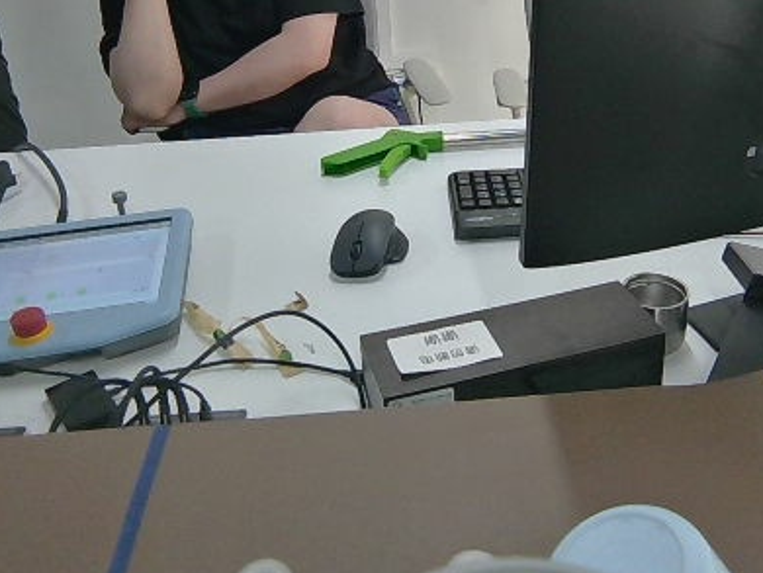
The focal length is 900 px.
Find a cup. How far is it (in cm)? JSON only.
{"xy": [662, 294], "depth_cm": 80.0}
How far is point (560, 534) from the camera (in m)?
0.488
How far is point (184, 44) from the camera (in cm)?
163.5
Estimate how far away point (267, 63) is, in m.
1.572
